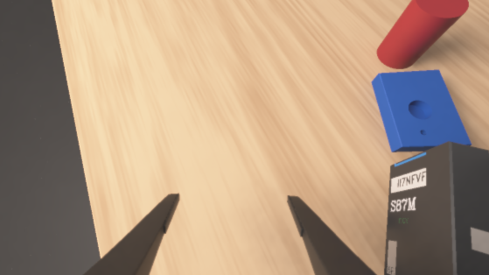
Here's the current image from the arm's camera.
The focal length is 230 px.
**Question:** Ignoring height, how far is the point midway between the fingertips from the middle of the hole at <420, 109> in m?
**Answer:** 0.16 meters

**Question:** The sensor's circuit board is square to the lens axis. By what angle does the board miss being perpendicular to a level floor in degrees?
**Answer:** 70°

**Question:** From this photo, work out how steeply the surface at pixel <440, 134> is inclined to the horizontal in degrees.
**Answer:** 0°

